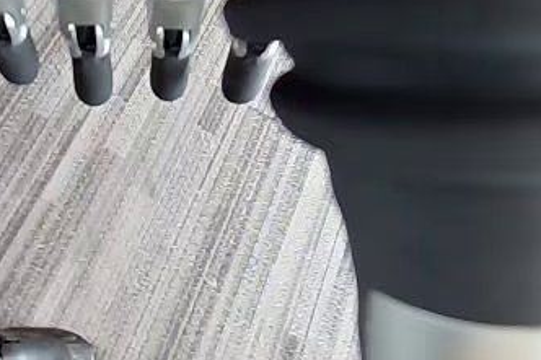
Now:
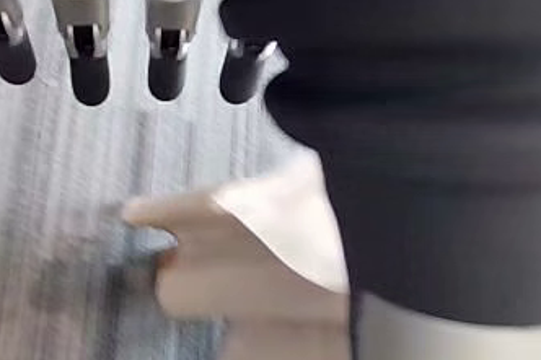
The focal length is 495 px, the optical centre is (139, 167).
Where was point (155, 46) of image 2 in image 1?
on the gripper
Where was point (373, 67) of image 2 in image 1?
on the gripper
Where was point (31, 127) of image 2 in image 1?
[180, 321]
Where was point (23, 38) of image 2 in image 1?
on the gripper
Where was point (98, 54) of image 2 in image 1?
on the gripper
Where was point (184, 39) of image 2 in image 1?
on the gripper
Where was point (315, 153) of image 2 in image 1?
on the gripper
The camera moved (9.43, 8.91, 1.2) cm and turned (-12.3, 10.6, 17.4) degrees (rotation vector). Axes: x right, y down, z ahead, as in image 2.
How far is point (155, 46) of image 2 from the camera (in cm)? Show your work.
In image 1: it moves with the camera, so can't triangulate
Estimated depth ≈ 16.0 cm
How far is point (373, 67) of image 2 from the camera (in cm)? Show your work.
In image 1: it moves with the camera, so can't triangulate
Estimated depth ≈ 5.2 cm
